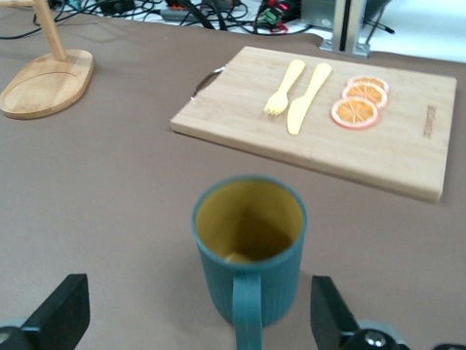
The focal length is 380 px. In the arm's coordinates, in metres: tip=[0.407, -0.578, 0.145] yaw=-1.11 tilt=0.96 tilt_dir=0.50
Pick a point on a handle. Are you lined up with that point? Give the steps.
Handle: at (248, 316)
Where the gripper would land if lowered vertically: below the picture
Error right in the picture: about 0.020 m
Error up in the picture: about 0.029 m
Picture right, in the arm's axes = (cos(yaw), sin(yaw)) = (cos(-1.11), sin(-1.11)) = (0.445, -0.896)
Picture up, in the arm's axes = (-sin(yaw), cos(yaw)) = (0.896, 0.445)
Move = error right * picture right + error up * picture up = 0.020 * (0.445, -0.896) + 0.029 * (0.896, 0.445) = (0.035, -0.005) m
New position = tip + move = (0.407, -0.578) + (0.035, -0.005) = (0.442, -0.583) m
Length of the move = sqrt(0.035^2 + (-0.005)^2) = 0.035 m
Lined up (within 0.02 m)? 0.035 >= 0.02, so no
